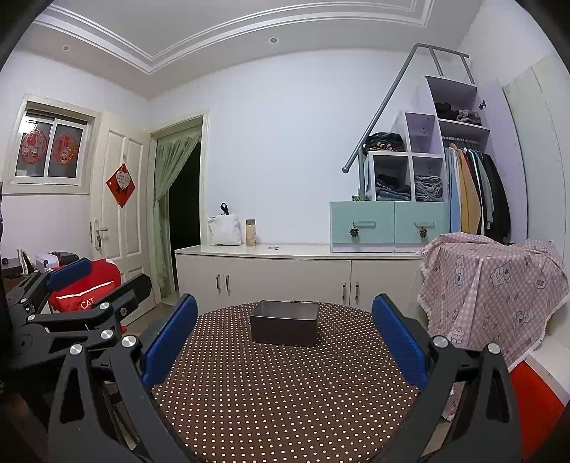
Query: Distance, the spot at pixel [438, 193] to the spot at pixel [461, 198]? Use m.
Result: About 0.18 m
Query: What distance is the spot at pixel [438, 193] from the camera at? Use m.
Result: About 1.09 m
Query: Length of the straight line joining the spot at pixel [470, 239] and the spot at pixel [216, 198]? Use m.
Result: About 1.86 m
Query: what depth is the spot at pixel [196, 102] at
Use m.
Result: About 1.86 m
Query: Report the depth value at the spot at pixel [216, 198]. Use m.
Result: About 1.81 m
